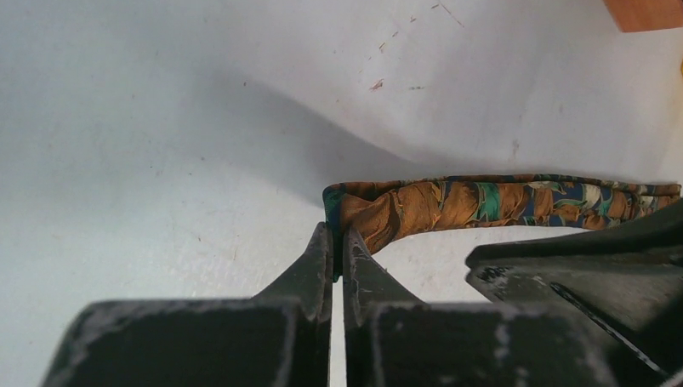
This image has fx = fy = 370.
The point at (615, 140) is how far from the camera (centimeters)? 39.8
How much distance separates the camera from the point at (542, 112) (centimeters)? 30.1
Could you estimate how far the point at (432, 205) is from the camera (centimeters)? 22.7
Distance from camera to the point at (560, 139) minus distance to the point at (322, 59): what is it (centimeters)? 15.0
Depth of the point at (404, 110) from the viewer (centimeters)? 21.6
Depth to the point at (649, 340), please. Give it in centimeters. 14.6
Measure how far the point at (322, 59) and the point at (542, 112) are from each other. Give it in centimeters. 21.5
